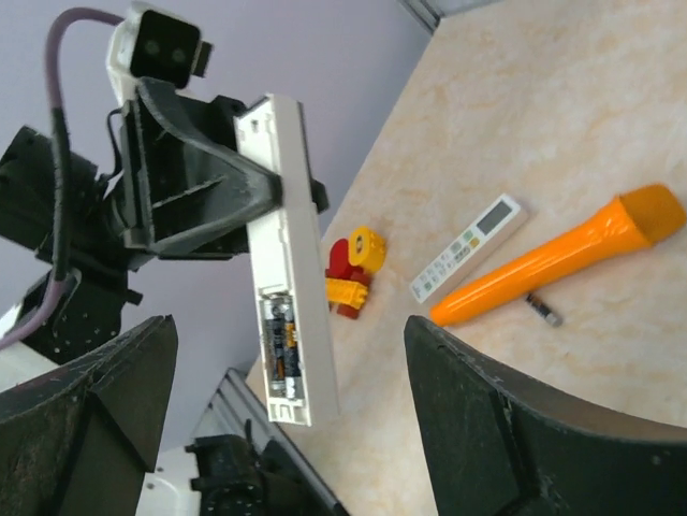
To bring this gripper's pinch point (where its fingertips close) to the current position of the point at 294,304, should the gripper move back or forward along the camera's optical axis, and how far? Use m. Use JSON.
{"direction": "forward", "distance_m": 0.054}

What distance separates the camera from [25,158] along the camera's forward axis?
27.5 cm

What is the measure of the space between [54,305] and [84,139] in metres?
0.41

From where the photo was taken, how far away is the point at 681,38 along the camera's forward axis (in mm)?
476

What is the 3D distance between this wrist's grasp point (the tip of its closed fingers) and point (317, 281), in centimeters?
6.4

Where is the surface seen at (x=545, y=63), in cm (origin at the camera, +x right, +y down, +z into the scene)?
(24.5, -23.6, 58.9)

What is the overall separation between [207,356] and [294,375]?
63.5 centimetres

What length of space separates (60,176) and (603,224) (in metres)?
0.41

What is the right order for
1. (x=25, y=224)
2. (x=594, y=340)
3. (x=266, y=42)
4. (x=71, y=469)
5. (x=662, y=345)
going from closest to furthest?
(x=71, y=469) < (x=25, y=224) < (x=662, y=345) < (x=594, y=340) < (x=266, y=42)

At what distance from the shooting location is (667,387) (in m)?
0.36

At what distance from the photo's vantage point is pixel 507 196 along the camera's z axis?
516 millimetres

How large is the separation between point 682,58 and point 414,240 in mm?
318

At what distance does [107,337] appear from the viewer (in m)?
0.33

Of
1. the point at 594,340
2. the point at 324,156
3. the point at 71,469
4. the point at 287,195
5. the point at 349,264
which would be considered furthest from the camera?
the point at 324,156

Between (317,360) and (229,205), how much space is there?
0.08 m

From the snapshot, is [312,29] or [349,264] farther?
[312,29]

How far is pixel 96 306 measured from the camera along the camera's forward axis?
316 millimetres

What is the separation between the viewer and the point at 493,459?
0.09m

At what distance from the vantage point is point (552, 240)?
1.434 ft

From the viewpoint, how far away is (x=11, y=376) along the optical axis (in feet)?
1.03

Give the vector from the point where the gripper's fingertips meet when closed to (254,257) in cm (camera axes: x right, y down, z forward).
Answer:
(-2.4, -2.2, 7.2)

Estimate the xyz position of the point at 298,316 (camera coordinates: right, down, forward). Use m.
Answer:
(-0.020, 0.025, 0.200)

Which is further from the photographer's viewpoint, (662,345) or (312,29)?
(312,29)

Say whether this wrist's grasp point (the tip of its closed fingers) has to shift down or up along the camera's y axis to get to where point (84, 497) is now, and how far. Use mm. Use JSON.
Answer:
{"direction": "down", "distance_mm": 23}

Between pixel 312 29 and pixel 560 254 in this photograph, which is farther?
pixel 312 29

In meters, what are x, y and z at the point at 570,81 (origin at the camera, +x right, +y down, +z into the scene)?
(0.256, -0.200, 0.550)

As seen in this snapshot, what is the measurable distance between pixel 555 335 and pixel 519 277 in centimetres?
6.0
